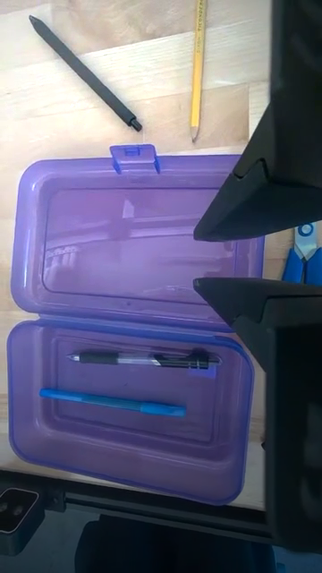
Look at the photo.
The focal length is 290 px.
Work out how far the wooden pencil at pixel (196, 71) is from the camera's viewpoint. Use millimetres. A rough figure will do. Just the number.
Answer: 235
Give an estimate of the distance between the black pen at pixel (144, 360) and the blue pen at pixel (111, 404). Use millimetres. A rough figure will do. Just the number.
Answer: 58
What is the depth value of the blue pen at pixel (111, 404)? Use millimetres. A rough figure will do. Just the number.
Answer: 280
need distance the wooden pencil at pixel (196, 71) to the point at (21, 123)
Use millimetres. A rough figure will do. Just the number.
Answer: 170
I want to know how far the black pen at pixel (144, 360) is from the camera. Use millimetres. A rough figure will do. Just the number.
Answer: 267
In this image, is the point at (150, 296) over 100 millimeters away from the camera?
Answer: Yep
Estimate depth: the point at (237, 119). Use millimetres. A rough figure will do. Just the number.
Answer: 234
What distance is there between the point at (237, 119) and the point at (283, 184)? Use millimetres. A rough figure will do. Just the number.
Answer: 210
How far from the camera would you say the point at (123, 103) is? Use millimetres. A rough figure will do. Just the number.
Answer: 254
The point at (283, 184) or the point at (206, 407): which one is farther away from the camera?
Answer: point at (206, 407)
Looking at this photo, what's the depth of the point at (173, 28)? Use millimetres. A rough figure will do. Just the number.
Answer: 239
